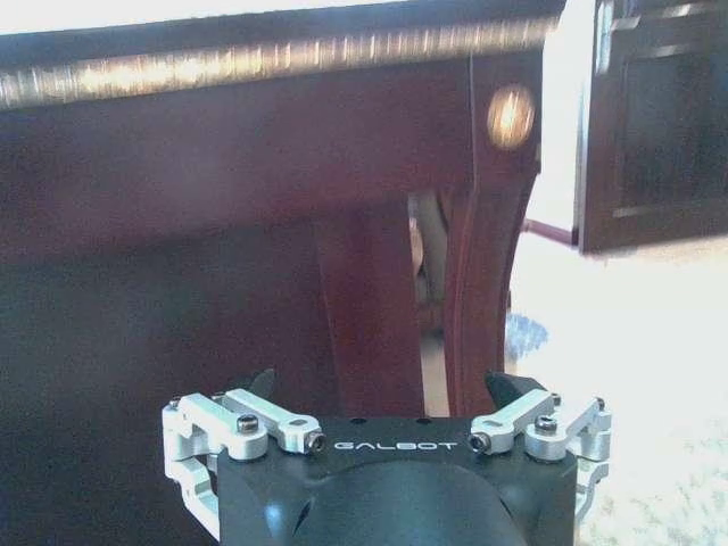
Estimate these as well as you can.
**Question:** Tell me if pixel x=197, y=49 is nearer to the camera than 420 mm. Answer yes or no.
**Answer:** yes

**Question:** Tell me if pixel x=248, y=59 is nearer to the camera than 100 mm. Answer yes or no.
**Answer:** no

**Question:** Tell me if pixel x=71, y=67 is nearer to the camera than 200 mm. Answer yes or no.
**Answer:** no

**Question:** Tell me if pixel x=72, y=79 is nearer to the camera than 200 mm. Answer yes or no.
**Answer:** no

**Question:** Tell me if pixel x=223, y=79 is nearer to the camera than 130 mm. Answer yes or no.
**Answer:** no

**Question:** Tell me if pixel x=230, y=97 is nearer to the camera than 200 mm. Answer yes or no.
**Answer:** no

